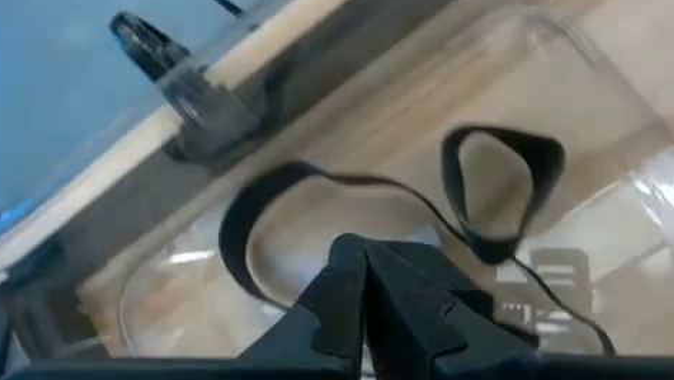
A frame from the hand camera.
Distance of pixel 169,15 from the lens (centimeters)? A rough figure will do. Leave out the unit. 22
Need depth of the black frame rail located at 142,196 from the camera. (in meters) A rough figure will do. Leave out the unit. 0.19
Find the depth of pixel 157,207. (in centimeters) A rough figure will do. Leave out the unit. 20
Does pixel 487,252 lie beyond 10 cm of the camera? Yes.
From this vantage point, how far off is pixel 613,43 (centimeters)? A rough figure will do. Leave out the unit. 17
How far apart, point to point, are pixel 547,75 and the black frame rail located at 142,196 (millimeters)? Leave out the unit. 168
